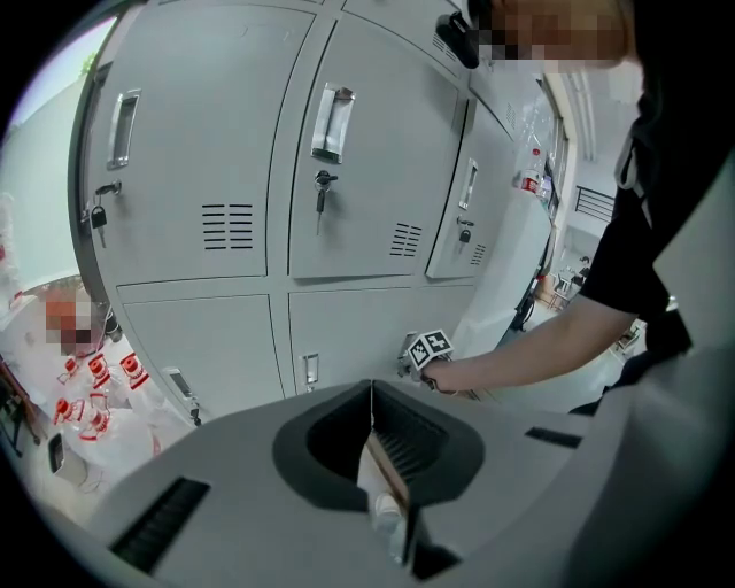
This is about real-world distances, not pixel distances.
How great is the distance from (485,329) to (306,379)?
657 mm

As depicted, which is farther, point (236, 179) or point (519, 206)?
point (519, 206)

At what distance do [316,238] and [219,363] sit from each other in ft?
0.939

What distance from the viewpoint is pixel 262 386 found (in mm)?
320

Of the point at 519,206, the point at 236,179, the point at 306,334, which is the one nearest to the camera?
the point at 236,179

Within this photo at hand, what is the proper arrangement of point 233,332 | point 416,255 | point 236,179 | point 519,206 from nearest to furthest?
point 236,179 < point 233,332 < point 416,255 < point 519,206

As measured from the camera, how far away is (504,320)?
727 millimetres

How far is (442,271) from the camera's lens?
0.393m

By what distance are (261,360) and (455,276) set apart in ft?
1.624

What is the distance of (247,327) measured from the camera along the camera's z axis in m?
0.252

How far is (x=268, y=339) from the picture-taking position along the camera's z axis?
280 mm

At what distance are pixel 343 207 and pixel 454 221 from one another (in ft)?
0.797

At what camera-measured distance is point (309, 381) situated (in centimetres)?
38.1

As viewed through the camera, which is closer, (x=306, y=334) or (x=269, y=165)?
(x=269, y=165)

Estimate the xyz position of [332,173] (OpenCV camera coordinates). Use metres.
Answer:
(-0.046, -0.161, 0.202)

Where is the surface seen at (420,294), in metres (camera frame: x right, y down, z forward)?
(0.134, 0.000, 0.422)

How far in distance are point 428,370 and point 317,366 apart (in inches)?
9.94

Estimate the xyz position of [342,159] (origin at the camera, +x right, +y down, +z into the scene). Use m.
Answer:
(-0.032, -0.183, 0.198)

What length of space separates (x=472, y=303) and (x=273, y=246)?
2.149 feet

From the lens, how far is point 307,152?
0.175 metres

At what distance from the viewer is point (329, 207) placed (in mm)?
223

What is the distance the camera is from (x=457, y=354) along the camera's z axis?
2.147 feet

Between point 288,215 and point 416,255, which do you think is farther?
point 416,255
